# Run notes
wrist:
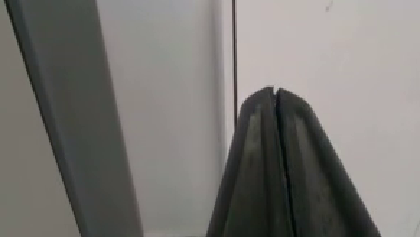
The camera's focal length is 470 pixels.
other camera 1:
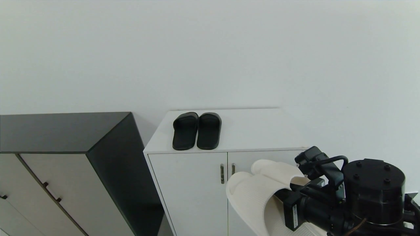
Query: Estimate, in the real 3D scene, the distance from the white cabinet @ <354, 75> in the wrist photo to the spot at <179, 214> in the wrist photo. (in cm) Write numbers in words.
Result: fifty-seven centimetres
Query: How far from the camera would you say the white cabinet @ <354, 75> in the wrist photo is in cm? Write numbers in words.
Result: forty-two centimetres
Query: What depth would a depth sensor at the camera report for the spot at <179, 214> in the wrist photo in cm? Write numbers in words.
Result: ninety-one centimetres
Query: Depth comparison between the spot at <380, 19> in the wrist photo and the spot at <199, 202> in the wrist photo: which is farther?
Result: the spot at <199, 202> in the wrist photo
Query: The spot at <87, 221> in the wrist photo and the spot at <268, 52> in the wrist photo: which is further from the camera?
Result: the spot at <87, 221> in the wrist photo
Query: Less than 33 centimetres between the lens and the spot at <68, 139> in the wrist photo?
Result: nope
